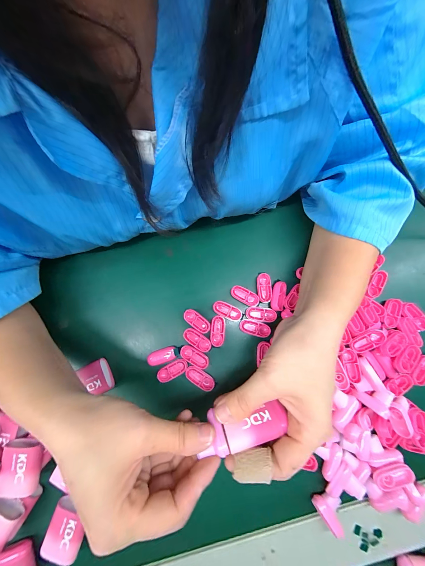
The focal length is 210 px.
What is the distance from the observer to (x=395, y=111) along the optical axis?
15.9 centimetres

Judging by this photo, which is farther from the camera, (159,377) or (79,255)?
(79,255)

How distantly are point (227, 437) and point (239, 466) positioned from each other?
0.018m

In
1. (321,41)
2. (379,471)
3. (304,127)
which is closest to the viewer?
(321,41)

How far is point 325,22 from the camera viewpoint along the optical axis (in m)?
0.122

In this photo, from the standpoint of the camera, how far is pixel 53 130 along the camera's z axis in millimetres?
141

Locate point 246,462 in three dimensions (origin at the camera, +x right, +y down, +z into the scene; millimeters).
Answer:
(24, 126, 147)

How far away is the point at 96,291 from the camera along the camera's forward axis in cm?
25.8

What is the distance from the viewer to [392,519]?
0.679ft

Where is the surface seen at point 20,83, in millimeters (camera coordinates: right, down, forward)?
(-114, -118, 124)

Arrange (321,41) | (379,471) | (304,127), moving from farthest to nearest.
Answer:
(379,471), (304,127), (321,41)

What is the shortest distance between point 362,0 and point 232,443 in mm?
279

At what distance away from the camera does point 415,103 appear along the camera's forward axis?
0.501 feet

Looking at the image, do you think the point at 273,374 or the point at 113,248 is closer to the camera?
the point at 273,374

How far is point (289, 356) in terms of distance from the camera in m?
0.147

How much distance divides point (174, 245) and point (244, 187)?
0.361 feet

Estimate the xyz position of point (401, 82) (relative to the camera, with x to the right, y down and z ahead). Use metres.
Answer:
(0.138, -0.147, 0.153)

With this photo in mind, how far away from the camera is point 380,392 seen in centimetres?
20.5

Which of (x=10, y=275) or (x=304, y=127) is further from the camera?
(x=10, y=275)

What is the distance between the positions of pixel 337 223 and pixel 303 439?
0.571 feet

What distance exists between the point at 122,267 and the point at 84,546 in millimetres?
284

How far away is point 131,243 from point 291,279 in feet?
0.663

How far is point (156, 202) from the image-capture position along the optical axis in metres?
0.187
